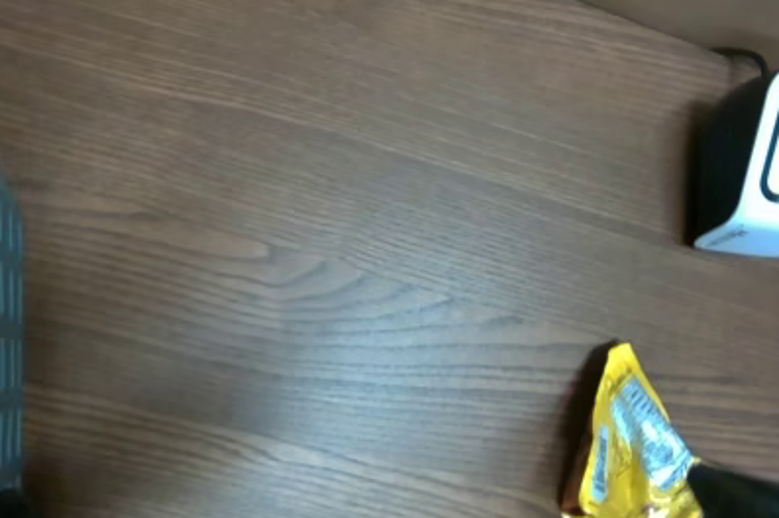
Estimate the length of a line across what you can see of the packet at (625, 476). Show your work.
Real size ≈ 9.7 cm
Edges: (561, 515), (683, 443)
Size in the image = sqrt((683 - 561)^2 + (515 - 443)^2) = 142 px
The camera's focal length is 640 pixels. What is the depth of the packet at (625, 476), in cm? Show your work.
Distance from the camera = focal length * real size / size in the image = 640 * 9.7 / 142 = 43.7 cm
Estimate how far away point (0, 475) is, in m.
0.31
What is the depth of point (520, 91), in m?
0.48
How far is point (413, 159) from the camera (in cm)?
45.6
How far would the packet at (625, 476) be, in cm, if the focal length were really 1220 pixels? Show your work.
Distance from the camera = focal length * real size / size in the image = 1220 * 9.7 / 142 = 83.3 cm
